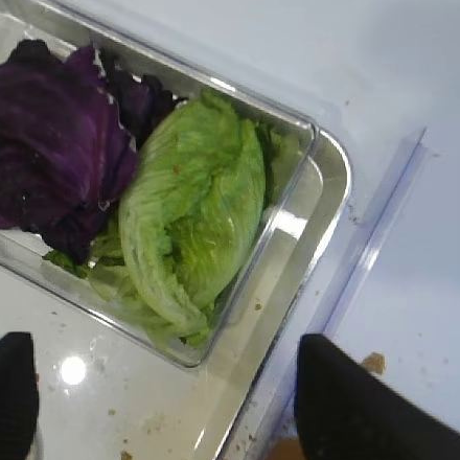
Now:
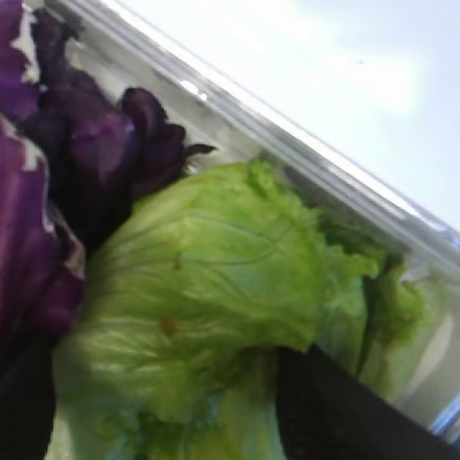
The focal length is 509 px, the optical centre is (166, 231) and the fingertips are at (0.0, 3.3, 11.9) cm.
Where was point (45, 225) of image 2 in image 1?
[120, 126]
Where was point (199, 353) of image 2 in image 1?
[192, 177]
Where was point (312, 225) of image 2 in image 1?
[232, 113]
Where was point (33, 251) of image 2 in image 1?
[116, 138]
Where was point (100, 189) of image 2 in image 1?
[138, 118]
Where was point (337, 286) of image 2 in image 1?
[245, 137]
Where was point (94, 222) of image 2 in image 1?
[137, 133]
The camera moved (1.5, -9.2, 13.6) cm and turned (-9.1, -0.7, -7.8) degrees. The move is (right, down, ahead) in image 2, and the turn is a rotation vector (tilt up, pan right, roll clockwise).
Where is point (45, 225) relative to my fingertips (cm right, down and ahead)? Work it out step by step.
Same point in image 1: (120, 126)
Lens distortion: small
With the camera's turn undone = (120, 126) rotated by (9.1, 0.7, 7.8) degrees = (145, 33)
Parallax in y = 33 - 225 = -192 px
Pixels from centre = 33 - 231 = -198 px
Depth = (focal length × move down - pixels from centre × move ahead) / parallax = (509 × (-9.2) - (-198) × 13.6) / (-192) = (-4682.8 - (-2692.8)) / (-192) = -1990 / (-192) = 10.4 cm
Right of the camera = (x - centre x) × depth / focal length = (45 - 166) × 10.4 / 509 = -2.5 cm
Down from the camera = (y - centre y) × depth / focal length = (225 - 231) × 10.4 / 509 = -0.1 cm
Offset = (right, down, depth) - fingertips = (-2.5, -0.1, 10.4) - (0.0, 3.3, 11.9) = (-2.5, -3.4, -1.5) cm
Between the fingers? no
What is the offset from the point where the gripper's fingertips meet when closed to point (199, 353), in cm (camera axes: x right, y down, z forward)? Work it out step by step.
Same point in image 1: (192, 177)
Lens distortion: small
With the camera's turn undone = (192, 177) rotated by (9.1, 0.7, 7.8) degrees = (212, 98)
Parallax in y = 98 - 353 = -255 px
Pixels from centre = 98 - 231 = -133 px
Depth = (focal length × move down - pixels from centre × move ahead) / parallax = (509 × (-9.2) - (-133) × 13.6) / (-255) = (-4682.8 - (-1808.8)) / (-255) = -2874 / (-255) = 11.3 cm
Right of the camera = (x - centre x) × depth / focal length = (199 - 166) × 11.3 / 509 = 0.7 cm
Down from the camera = (y - centre y) × depth / focal length = (353 - 231) × 11.3 / 509 = 2.7 cm
Offset = (right, down, depth) - fingertips = (0.7, 2.7, 11.3) - (0.0, 3.3, 11.9) = (0.7, -0.6, -0.6) cm
Between the fingers? yes
